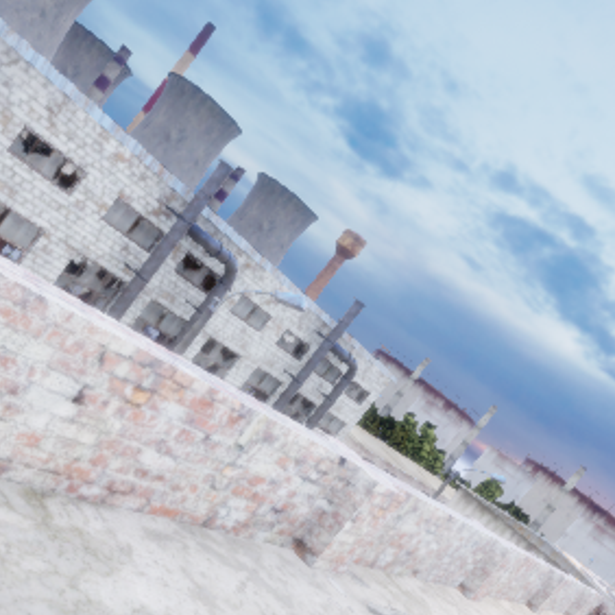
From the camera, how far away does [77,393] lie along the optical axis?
291 cm

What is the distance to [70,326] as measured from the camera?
2.72 m

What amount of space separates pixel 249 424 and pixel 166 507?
654 millimetres

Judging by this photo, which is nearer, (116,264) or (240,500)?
(240,500)

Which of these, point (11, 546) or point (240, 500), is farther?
point (240, 500)

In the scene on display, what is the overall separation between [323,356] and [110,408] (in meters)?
35.1

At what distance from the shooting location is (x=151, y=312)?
5915 centimetres

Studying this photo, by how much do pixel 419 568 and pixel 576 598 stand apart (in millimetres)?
10752

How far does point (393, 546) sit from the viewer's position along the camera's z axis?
6.45 m

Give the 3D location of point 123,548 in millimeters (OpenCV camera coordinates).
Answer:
(-862, 1130, 3090)

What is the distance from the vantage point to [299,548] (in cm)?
505

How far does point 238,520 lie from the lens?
434 cm

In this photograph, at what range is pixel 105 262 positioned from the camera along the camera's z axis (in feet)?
88.1

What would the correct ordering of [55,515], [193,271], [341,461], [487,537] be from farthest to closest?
[193,271] → [487,537] → [341,461] → [55,515]

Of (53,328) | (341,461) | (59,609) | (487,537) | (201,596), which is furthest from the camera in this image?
(487,537)

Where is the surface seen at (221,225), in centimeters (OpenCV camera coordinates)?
(-376, -330, 2972)

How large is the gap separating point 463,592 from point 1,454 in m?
7.33

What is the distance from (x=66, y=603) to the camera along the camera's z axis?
237 cm

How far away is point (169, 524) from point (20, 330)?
168cm

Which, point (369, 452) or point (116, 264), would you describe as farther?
point (369, 452)

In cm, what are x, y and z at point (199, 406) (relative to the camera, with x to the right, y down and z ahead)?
(-57, 53, 352)

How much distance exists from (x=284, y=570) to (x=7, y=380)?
8.45 feet

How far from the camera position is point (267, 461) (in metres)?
4.22
